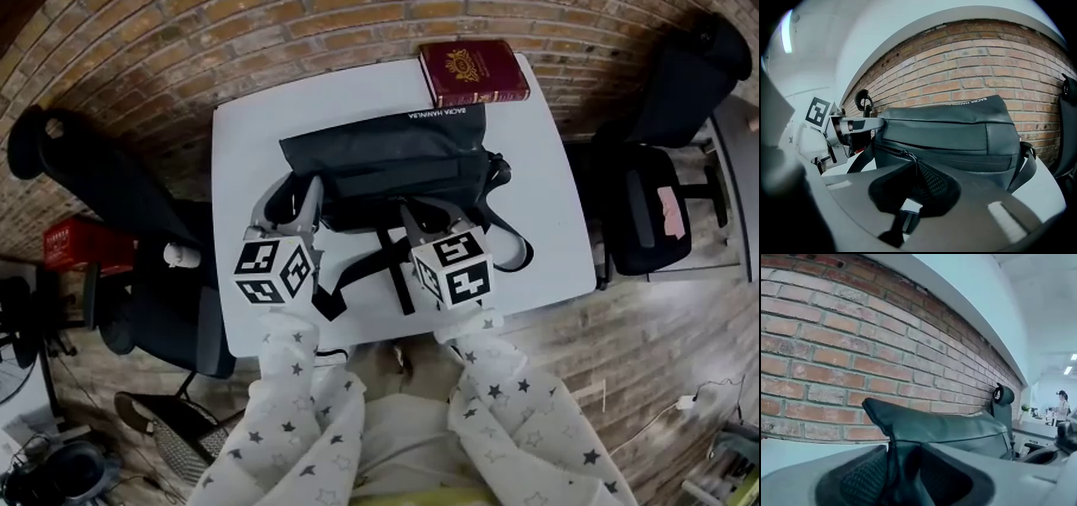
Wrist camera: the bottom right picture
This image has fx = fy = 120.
- Please report the distance between the lens and the wall near column 807, row 360.
- Approximately 10.5 inches.
- Check whether the distance from the camera to the spot at column 842, row 375 exceeds 5 inches.
- Yes.
- Range to the spot at column 878, row 482?
- Approximately 3.0 inches.
- Which of the spot at column 844, row 336 and the spot at column 934, row 341 is at the greater distance from the camera?
- The spot at column 934, row 341.
- What depth does the camera see the spot at column 1007, row 357 at?
- Approximately 42.5 inches.
